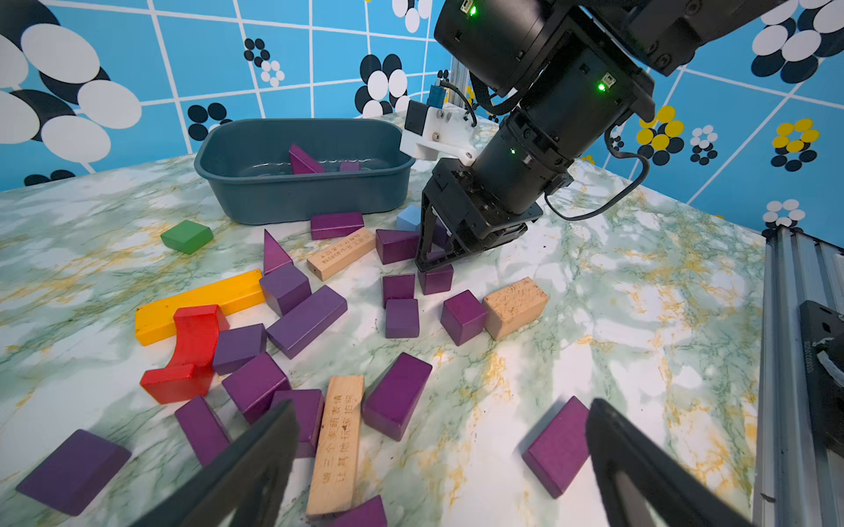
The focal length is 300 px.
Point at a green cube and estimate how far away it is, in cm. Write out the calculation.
Location: (189, 235)
Endpoints: (179, 223), (195, 251)
Apparent size = √((195 - 179)² + (251 - 223)²) = 32 px
True size ≈ 3.5 cm
Depth = focal length × true size / apparent size = 300 × 3.5 / 32 = 32.8 cm
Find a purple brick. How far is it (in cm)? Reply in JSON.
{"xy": [555, 456], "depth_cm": 19.8}
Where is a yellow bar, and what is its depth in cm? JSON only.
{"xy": [235, 293], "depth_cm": 26.2}
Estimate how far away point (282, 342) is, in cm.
23.5
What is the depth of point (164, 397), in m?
0.20
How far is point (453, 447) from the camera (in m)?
0.21
